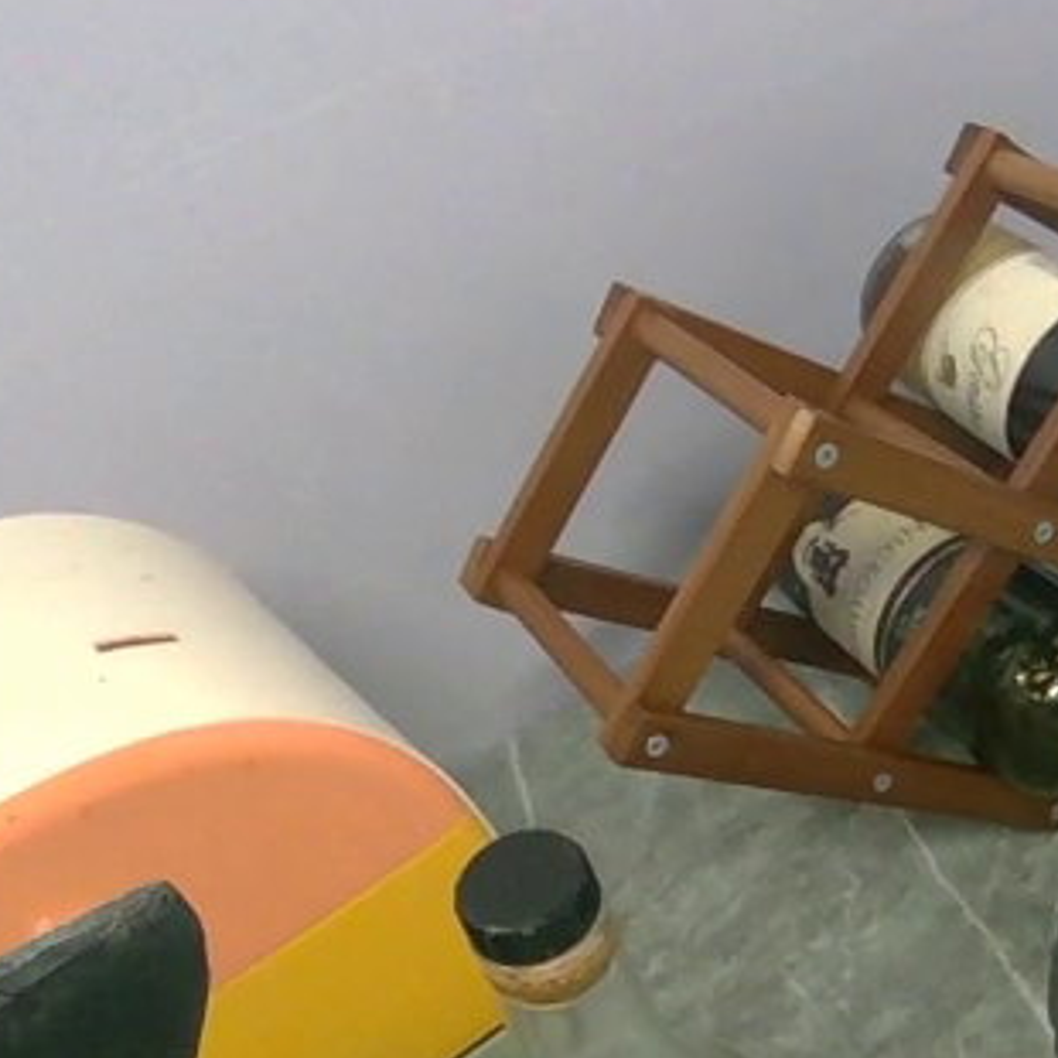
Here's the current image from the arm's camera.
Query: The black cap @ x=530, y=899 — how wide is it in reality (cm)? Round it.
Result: Probably around 3 cm.
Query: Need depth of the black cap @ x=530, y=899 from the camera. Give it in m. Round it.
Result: Somewhere near 0.29 m.
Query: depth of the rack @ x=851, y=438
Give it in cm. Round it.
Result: Looks like 44 cm.
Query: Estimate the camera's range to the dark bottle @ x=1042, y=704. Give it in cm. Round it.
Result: 53 cm from the camera.
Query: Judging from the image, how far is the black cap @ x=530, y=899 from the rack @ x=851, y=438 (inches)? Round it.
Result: About 8 in.
